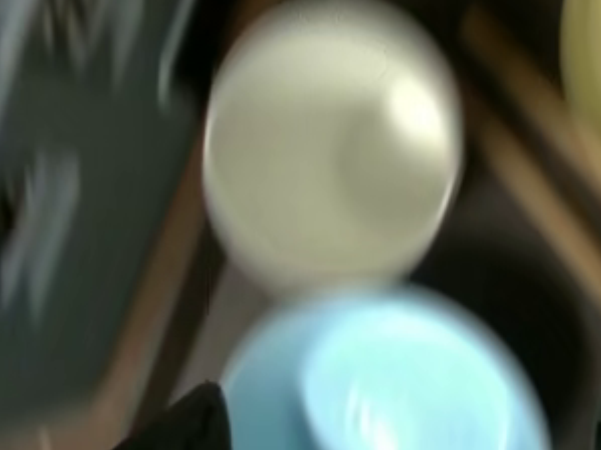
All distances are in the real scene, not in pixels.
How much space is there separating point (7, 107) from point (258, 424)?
0.14 metres

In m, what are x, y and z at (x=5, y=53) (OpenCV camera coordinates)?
(-0.086, -0.051, 0.206)

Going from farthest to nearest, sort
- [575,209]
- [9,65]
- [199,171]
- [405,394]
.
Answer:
1. [199,171]
2. [405,394]
3. [575,209]
4. [9,65]

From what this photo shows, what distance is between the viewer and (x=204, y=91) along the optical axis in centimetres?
29.0

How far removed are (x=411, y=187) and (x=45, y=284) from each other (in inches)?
5.58

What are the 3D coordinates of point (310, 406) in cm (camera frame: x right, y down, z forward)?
(0.5, 7.6, 27.7)

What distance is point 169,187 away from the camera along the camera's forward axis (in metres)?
0.30

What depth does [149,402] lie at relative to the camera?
30.2 cm

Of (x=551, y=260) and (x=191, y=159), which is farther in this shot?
(x=191, y=159)

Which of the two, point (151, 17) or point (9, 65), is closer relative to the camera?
point (9, 65)

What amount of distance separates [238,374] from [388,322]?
2.33 inches

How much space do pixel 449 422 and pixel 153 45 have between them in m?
0.19

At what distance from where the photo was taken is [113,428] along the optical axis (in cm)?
31.9

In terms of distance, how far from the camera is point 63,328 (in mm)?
282

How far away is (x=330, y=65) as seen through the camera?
230 millimetres

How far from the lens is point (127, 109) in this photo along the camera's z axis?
10.11 inches

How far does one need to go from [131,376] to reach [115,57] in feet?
0.48

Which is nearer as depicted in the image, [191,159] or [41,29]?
[41,29]

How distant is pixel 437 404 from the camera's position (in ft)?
0.85

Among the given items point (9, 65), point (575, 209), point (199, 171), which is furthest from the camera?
point (199, 171)

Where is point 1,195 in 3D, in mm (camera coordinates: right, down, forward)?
(-95, -10, 227)

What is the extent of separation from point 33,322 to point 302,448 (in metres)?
0.12

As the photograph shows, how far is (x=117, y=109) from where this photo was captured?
25.2 centimetres
